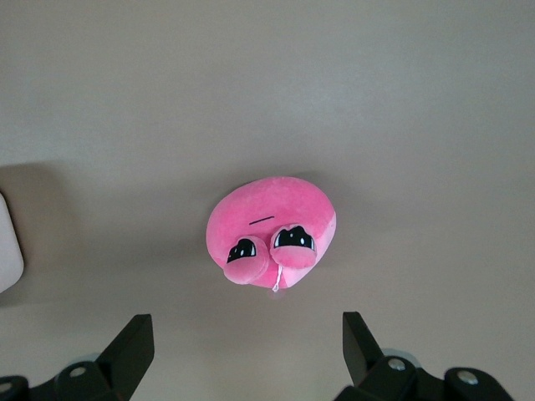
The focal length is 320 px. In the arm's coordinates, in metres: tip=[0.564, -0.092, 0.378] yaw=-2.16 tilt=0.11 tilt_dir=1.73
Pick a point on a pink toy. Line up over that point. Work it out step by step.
Pink toy: at (270, 231)
Where the gripper would land: (274, 209)
Error right in the picture ≈ -0.005 m
Error up in the picture ≈ -0.025 m
Picture right, in the arm's axes = (cos(yaw), sin(yaw)) = (cos(-2.16), sin(-2.16)) = (-0.556, -0.831)
Picture up, in the arm's axes = (-sin(yaw), cos(yaw)) = (0.831, -0.556)
Move = error right * picture right + error up * picture up = -0.005 * (-0.556, -0.831) + (-0.025) * (0.831, -0.556) = (-0.018, 0.018) m
New position = tip + move = (0.564, -0.092) + (-0.018, 0.018) = (0.546, -0.074) m
Length of the move = sqrt((-0.018)^2 + 0.018^2) = 0.025 m
Lined up to begin with (within 0.02 m)? 0.025 >= 0.02, so no
